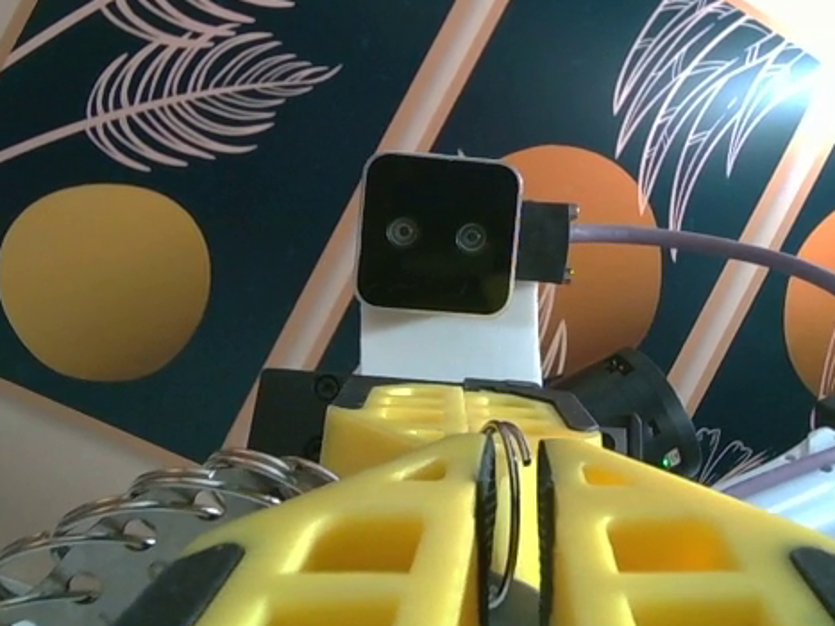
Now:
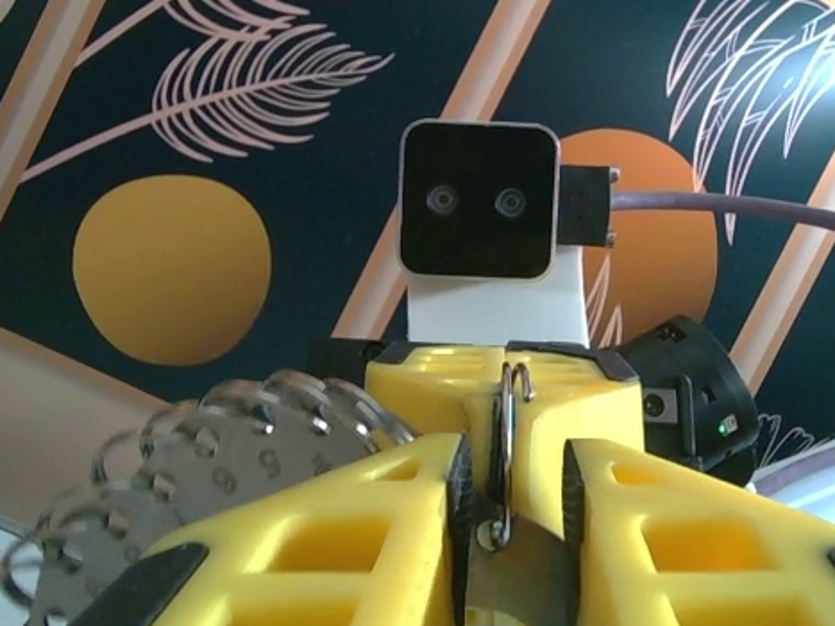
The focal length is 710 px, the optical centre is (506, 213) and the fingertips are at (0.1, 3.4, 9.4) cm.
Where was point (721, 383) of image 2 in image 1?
[665, 416]
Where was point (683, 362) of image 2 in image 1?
[631, 395]
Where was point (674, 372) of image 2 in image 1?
[625, 410]
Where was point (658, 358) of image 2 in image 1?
[608, 392]
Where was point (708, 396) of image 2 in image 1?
[654, 429]
